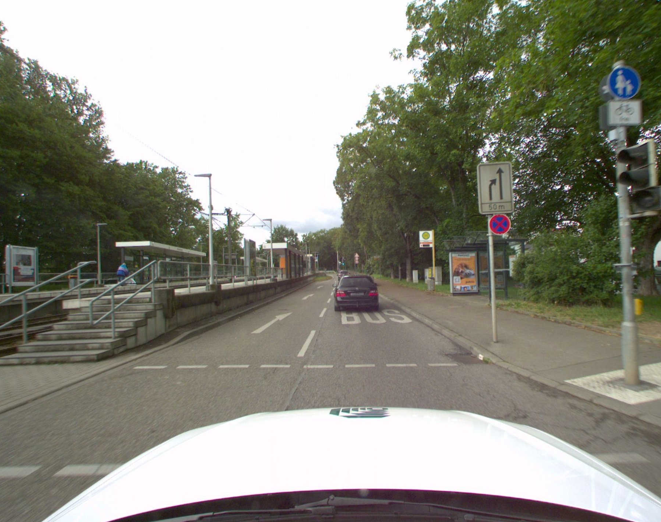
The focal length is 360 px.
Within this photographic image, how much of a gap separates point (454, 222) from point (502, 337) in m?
15.4

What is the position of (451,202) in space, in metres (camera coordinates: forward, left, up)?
(22.01, -7.63, 3.60)

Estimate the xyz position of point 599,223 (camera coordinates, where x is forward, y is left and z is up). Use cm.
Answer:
(1057, -836, 113)

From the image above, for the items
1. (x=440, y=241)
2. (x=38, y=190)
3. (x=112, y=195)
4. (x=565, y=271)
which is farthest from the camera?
(x=112, y=195)

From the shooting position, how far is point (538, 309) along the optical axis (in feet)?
33.5

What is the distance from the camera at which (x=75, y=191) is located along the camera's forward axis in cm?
3227

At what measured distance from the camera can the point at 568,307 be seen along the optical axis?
1004cm

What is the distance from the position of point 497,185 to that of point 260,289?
1203 centimetres

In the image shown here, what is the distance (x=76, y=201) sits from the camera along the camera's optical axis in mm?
32465

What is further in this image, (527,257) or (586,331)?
(527,257)

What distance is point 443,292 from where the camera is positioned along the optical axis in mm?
18800

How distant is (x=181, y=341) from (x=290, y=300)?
38.1 feet

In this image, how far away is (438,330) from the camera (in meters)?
9.13

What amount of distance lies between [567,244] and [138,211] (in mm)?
44244

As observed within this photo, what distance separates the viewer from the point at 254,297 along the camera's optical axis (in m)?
17.7

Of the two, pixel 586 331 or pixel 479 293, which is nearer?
pixel 586 331

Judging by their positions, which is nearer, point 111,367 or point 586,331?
point 111,367

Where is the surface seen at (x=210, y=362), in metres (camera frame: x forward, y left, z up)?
(6.36, 2.08, -1.76)

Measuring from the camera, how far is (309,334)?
357 inches

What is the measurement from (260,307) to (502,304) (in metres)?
10.1

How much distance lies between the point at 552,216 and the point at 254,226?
23806 millimetres

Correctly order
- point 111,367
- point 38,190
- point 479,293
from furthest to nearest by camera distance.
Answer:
point 38,190
point 479,293
point 111,367

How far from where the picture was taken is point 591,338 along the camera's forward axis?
653 cm
